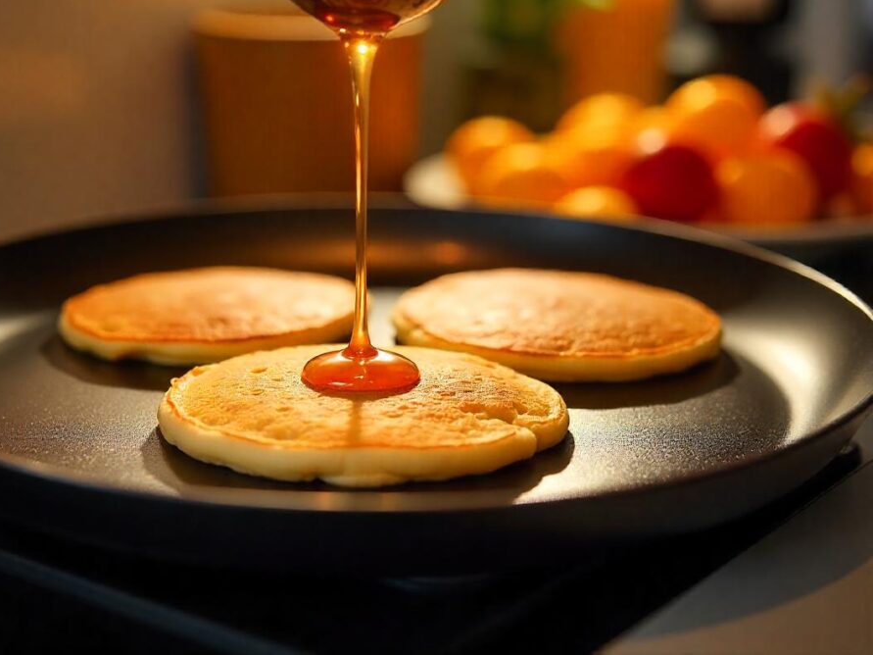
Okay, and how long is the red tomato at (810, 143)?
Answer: ~0.2 feet
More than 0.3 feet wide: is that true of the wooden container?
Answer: yes
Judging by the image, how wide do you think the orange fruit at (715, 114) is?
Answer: ~0.2 feet
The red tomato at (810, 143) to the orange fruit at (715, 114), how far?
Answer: ~0.2 feet
